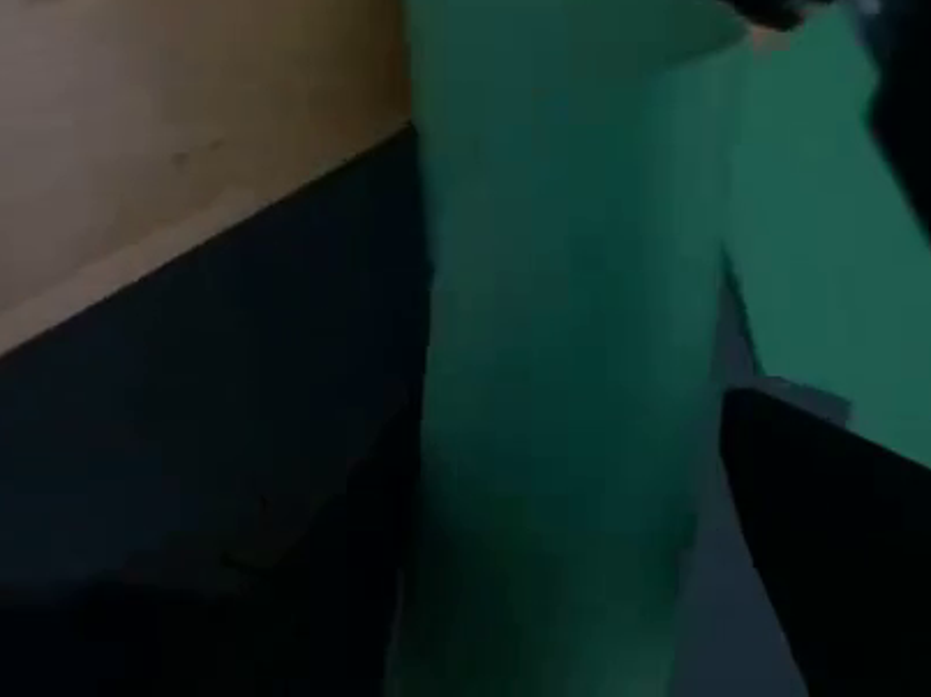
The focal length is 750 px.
With respect to the gripper tips, the lateral displacement of the green paper sheet located at (872, 324) is 0.160 m to the right.
The forward distance from the fingertips along the approach axis to the green paper sheet located at (872, 324) is 0.220 m.
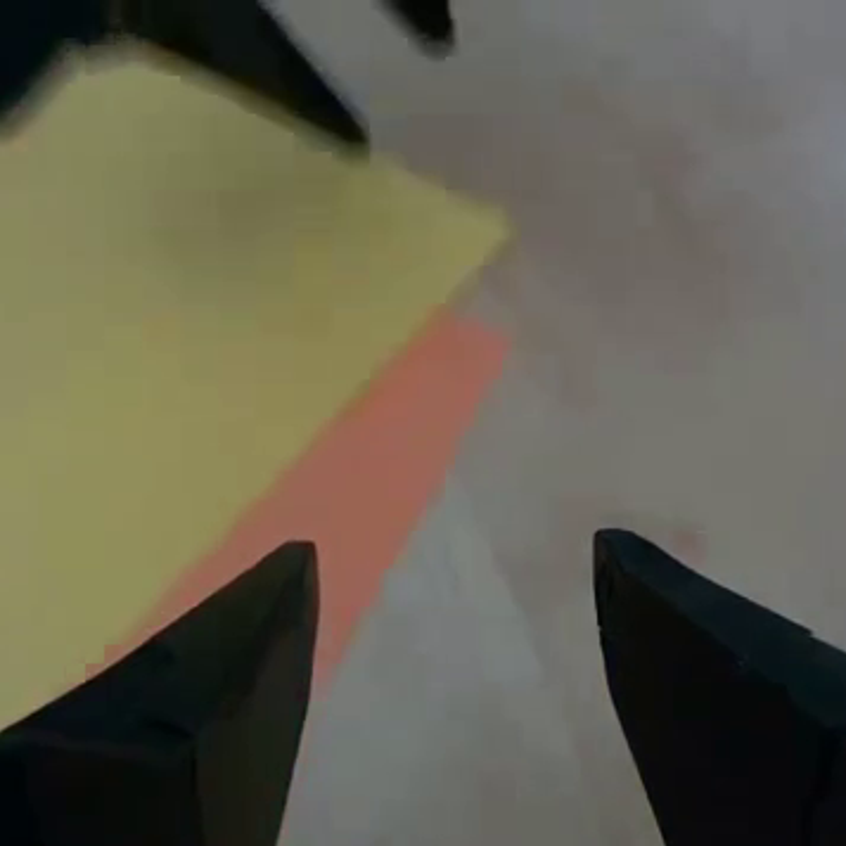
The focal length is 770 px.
With respect to the gripper tips, the lateral displacement of the yellow sheet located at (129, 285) is 0.087 m to the left.
The forward distance from the fingertips along the approach axis to the yellow sheet is 0.147 m.
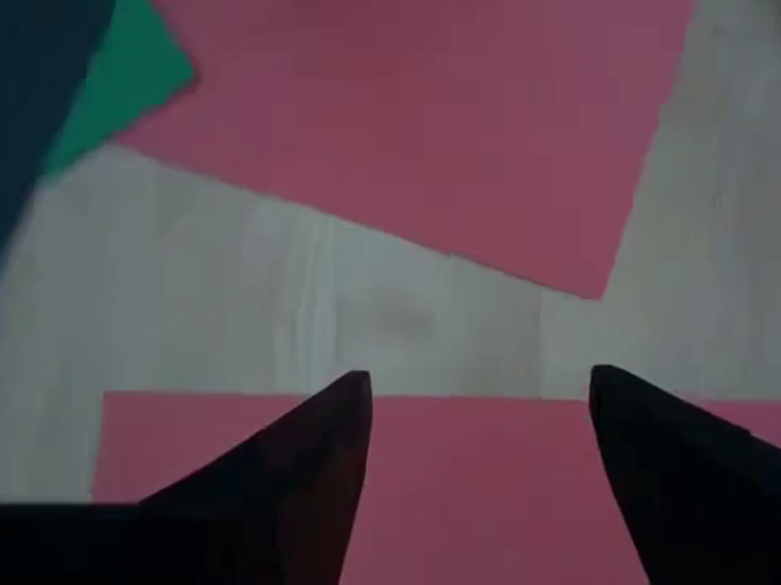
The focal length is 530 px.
With respect to the gripper tips, the lateral displacement of the green sheet located at (140, 72) is 0.151 m to the left.
The forward distance from the fingertips along the approach axis to the red sheet located at (448, 119) is 0.156 m.
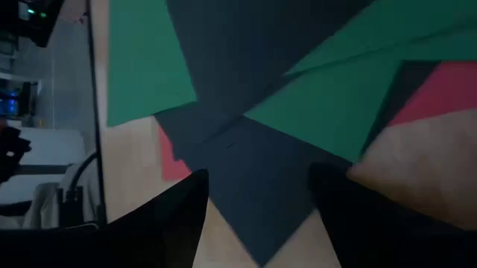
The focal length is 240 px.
With respect to the gripper tips, the lateral displacement of the green sheet located at (150, 85) is 0.089 m to the left.
The forward distance from the fingertips along the approach axis to the green sheet located at (150, 85) is 0.120 m.
